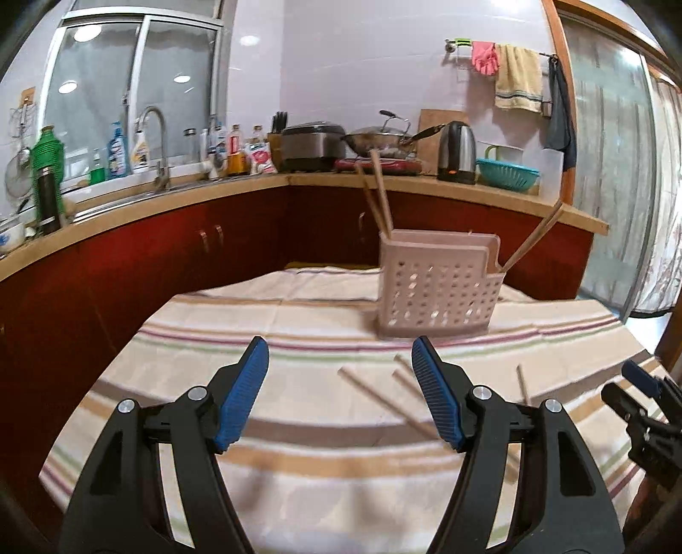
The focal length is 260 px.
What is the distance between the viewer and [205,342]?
0.347 m

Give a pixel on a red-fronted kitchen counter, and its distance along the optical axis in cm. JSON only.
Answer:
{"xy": [256, 188], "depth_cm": 84.2}

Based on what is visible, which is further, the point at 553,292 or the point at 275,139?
the point at 275,139

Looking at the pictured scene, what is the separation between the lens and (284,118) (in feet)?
3.868

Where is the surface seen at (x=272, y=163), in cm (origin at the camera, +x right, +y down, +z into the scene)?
(-33.2, -53.6, 115.9)

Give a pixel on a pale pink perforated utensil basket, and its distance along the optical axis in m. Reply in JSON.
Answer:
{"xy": [439, 290], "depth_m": 0.327}

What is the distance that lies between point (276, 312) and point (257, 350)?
329 millimetres

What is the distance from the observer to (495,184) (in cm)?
88.7

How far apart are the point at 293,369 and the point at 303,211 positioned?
78.7 cm

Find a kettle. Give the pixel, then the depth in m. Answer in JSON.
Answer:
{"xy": [457, 151], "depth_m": 0.764}

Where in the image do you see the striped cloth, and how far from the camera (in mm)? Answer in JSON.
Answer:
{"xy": [299, 460], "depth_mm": 197}

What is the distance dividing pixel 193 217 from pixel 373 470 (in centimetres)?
73.4

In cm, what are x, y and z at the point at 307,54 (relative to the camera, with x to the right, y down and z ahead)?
(-22.1, -144.0, 125.5)

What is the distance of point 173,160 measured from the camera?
1097mm

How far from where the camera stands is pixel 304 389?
0.926 ft

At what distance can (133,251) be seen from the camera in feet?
1.668

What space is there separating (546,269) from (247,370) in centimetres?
84.2

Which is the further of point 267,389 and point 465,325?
point 465,325

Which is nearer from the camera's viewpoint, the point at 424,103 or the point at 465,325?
the point at 465,325

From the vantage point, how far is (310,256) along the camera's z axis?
1.071 m

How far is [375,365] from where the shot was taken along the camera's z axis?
0.321 meters
